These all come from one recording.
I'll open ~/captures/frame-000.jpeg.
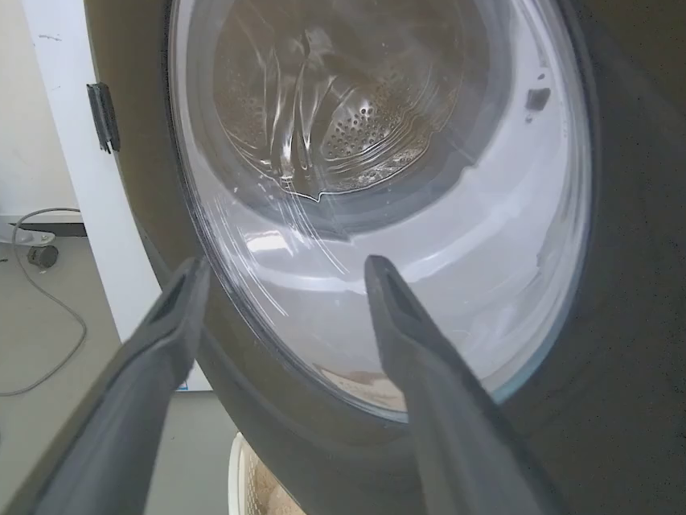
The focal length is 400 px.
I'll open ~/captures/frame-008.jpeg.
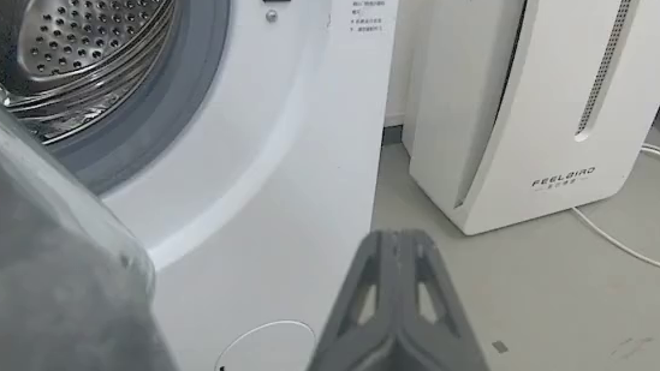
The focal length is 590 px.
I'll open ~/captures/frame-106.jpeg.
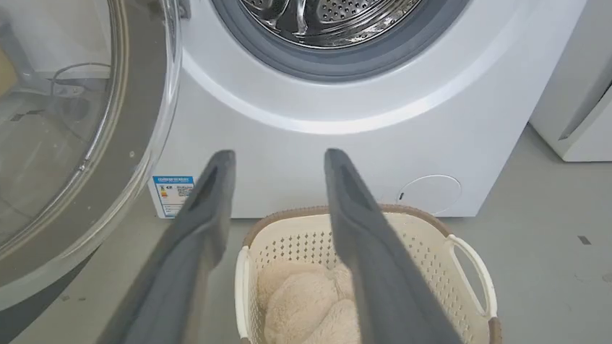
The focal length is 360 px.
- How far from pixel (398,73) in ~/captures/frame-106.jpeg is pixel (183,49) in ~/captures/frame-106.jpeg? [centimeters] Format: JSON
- {"value_cm": 29.8}
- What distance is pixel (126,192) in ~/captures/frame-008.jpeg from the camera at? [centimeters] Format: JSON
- {"value_cm": 49.6}
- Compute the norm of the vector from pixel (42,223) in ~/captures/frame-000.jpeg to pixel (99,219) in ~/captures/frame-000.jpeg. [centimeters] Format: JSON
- {"value_cm": 73.8}
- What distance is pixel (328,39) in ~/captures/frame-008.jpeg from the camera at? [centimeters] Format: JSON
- {"value_cm": 46.9}
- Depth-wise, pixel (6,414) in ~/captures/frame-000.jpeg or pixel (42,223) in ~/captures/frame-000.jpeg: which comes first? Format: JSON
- {"value": "pixel (6,414) in ~/captures/frame-000.jpeg"}
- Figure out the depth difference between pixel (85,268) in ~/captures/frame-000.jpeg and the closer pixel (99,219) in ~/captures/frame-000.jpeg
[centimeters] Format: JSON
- {"value_cm": 47.0}
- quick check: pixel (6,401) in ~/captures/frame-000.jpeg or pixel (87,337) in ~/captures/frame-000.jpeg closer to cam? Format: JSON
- {"value": "pixel (6,401) in ~/captures/frame-000.jpeg"}
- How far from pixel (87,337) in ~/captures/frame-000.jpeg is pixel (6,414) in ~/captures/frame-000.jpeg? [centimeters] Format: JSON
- {"value_cm": 18.2}
